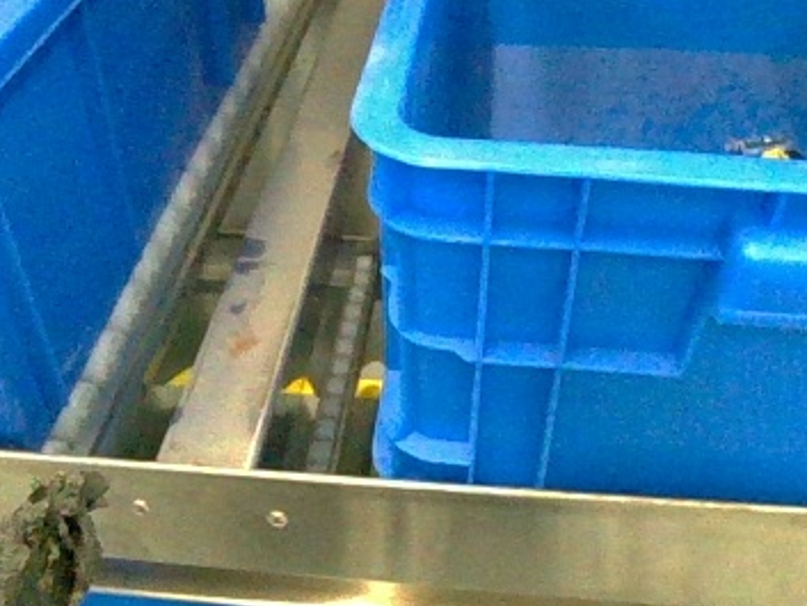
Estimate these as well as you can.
(1) Work out how far left or right the blue box @ (634,307) is from the claw. Give it in mm.
Solution: right by 65
(2) Please estimate how far the blue box @ (634,307) lies ahead of the gripper tips along its pointing axis. Give it in mm.
Solution: 171
